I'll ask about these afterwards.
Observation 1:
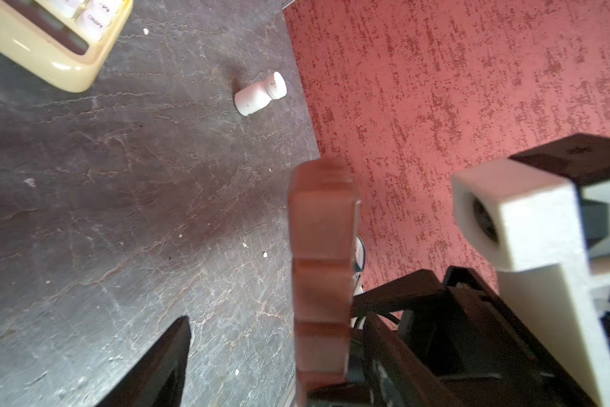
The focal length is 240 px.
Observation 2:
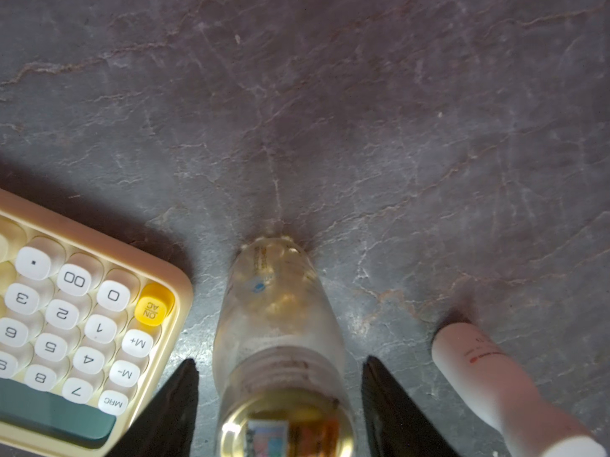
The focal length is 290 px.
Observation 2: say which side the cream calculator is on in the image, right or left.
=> Left
